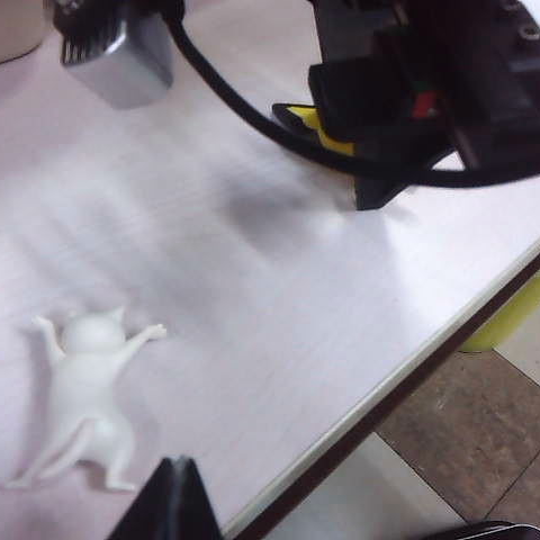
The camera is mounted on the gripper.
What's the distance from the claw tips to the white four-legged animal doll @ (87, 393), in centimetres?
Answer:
6.1
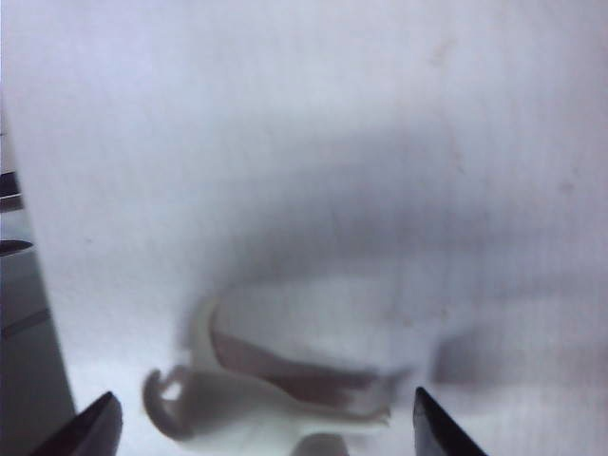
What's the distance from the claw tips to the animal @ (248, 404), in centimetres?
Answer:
1.2
